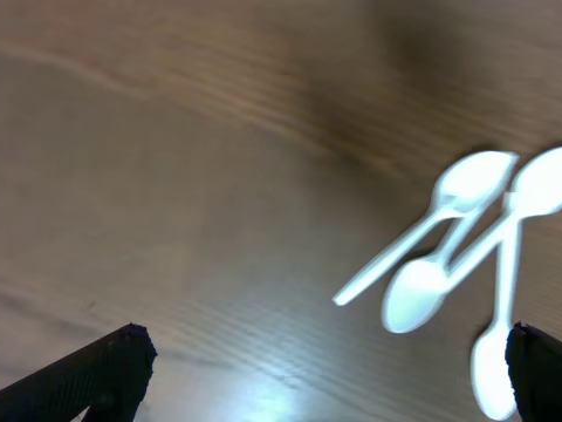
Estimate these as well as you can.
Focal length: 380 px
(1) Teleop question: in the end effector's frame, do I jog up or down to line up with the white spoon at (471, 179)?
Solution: Down
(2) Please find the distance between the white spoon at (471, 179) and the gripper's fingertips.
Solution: About 24.2cm
